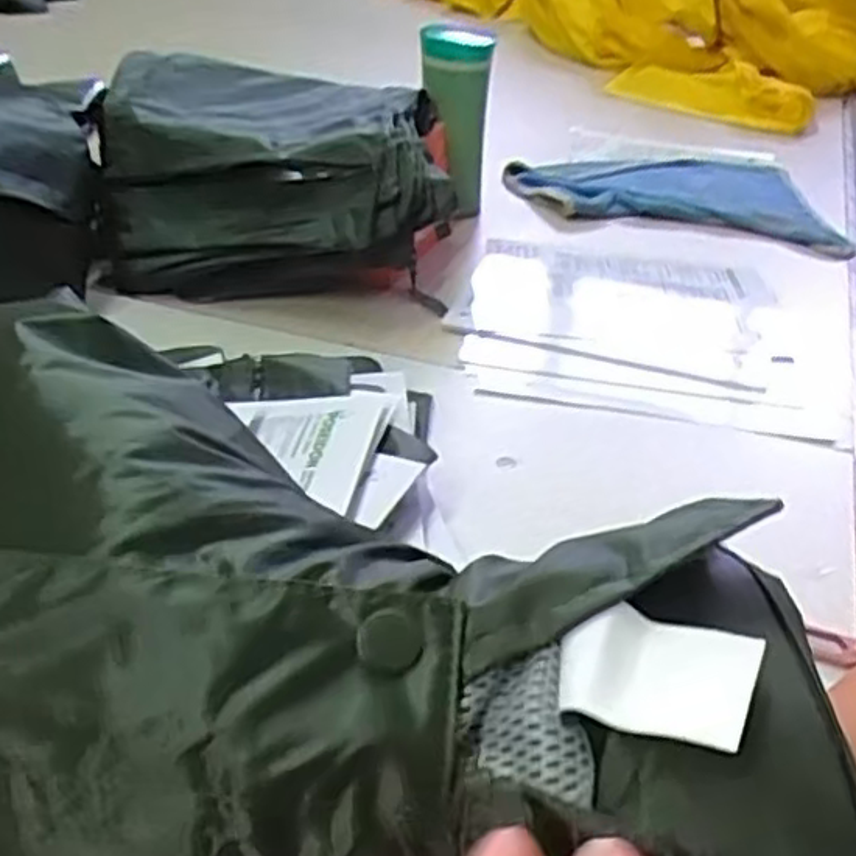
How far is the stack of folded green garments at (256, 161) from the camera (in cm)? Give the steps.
Endpoints: (100, 174), (449, 176)
Real size ≈ 32.6 cm
Apparent size = √((449 - 100)² + (176 - 174)²) = 349 px
Focal length ≈ 950 px
Depth = focal length × real size / apparent size = 950 × 32.6 / 349 = 88.7 cm
